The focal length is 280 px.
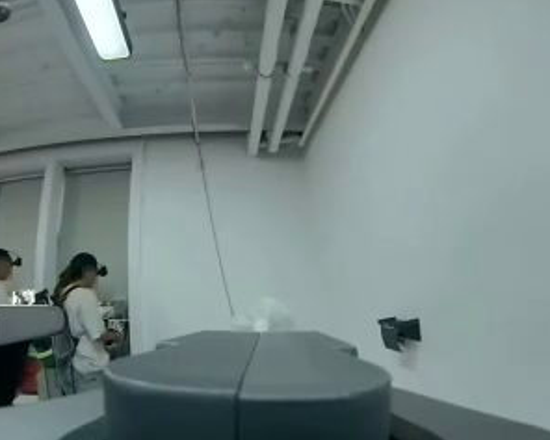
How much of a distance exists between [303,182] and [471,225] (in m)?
1.66

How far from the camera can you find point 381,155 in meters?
1.28

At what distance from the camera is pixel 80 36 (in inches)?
49.34

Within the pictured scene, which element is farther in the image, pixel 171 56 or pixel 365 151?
pixel 171 56

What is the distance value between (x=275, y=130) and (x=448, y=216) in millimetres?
1470

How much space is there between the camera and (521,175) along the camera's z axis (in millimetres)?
609

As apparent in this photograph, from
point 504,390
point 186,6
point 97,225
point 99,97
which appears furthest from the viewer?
point 97,225

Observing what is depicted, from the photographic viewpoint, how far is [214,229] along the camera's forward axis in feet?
7.13

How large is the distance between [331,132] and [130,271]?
5.886ft

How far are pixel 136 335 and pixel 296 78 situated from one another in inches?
82.51

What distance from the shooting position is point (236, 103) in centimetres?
223.0

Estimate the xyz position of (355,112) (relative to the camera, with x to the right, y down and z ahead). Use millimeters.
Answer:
(446, -597, 1478)

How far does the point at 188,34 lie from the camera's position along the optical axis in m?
1.52

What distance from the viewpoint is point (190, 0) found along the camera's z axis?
1.31 meters

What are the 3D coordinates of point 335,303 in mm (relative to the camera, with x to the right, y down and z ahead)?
(426, 582, 1883)

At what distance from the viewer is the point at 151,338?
189.3cm

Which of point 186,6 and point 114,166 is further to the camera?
point 114,166

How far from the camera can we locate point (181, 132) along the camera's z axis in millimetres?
2357

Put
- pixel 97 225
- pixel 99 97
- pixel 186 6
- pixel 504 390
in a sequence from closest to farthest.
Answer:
pixel 504 390 → pixel 186 6 → pixel 99 97 → pixel 97 225

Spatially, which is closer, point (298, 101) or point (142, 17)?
point (142, 17)

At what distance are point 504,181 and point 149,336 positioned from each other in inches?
88.49

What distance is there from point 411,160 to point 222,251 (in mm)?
1518

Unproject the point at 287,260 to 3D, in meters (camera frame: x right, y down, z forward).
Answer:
(0.096, 0.320, 2.175)
